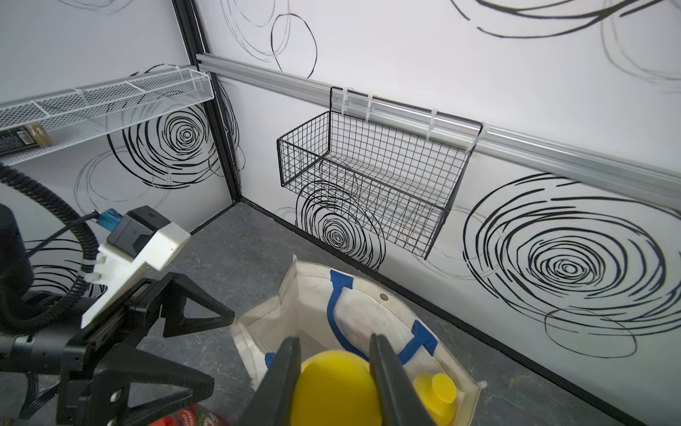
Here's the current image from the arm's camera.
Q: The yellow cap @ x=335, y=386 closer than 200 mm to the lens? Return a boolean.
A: true
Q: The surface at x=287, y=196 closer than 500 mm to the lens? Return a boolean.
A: false
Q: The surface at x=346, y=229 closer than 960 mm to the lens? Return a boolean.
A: true
